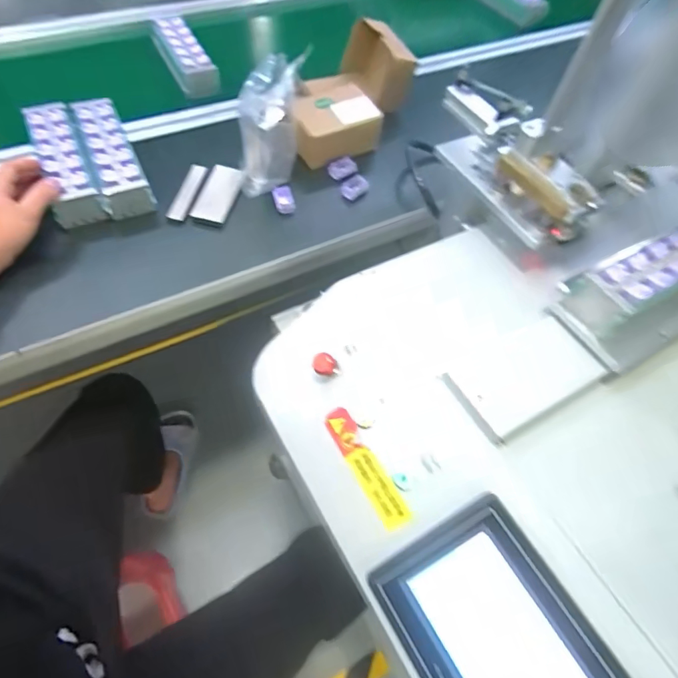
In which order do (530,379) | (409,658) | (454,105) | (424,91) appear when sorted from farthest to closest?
(424,91), (454,105), (530,379), (409,658)

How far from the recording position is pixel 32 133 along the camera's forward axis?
0.58 m

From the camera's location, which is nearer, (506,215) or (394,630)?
(394,630)

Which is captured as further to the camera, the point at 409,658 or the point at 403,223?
the point at 403,223

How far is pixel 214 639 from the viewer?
1.772 feet

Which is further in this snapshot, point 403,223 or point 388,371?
point 403,223

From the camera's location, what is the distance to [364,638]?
99.4 cm

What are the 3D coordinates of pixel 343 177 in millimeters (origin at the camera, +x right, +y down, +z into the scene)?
(5, -235, 673)

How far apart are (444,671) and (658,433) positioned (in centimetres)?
29.0

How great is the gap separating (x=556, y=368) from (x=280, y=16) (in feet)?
3.18

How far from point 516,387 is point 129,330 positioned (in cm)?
43.4

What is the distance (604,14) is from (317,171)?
0.38 m

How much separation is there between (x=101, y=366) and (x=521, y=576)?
1.687 ft

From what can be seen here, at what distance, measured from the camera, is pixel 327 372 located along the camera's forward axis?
1.595 feet

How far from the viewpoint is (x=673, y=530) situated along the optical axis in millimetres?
400

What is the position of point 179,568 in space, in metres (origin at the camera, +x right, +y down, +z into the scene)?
(-0.383, 0.551, 1.095)

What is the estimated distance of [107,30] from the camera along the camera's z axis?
83.0cm

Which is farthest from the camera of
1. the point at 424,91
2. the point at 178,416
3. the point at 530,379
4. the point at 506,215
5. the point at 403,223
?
the point at 178,416

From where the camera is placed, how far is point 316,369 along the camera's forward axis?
1.595 ft

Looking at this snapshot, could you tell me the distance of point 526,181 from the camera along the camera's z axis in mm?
501

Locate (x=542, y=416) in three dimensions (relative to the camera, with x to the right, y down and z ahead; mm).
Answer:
(187, 71, 432)

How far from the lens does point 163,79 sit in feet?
2.99

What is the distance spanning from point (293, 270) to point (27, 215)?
31.3 cm
